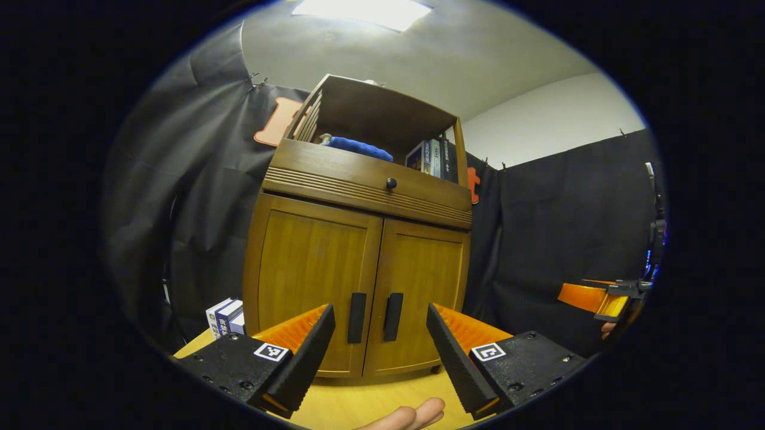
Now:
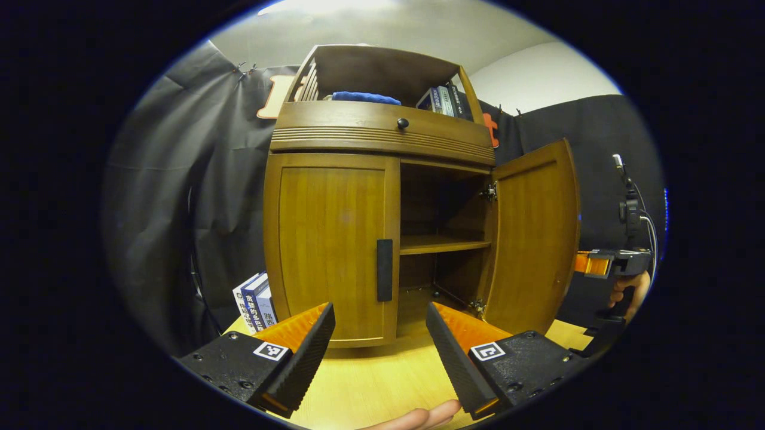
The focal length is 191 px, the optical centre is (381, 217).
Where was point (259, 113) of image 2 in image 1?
[257, 136]
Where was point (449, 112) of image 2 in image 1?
[436, 169]
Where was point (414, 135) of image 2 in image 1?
[400, 196]
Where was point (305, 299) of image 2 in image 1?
hidden
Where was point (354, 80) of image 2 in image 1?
[353, 119]
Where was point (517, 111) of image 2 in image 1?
[502, 164]
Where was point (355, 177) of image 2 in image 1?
[338, 231]
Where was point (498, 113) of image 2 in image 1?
[483, 167]
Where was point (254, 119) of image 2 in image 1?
[251, 141]
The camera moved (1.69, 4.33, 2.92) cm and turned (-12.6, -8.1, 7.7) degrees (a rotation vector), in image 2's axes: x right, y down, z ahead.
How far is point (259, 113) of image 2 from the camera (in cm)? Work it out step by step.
Same point in image 1: (257, 136)
Lens distortion: too large to triangulate
Depth ≈ 59.2 cm
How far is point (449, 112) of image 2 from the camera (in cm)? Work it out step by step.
Same point in image 1: (436, 169)
Lens distortion: too large to triangulate
Depth ≈ 53.2 cm
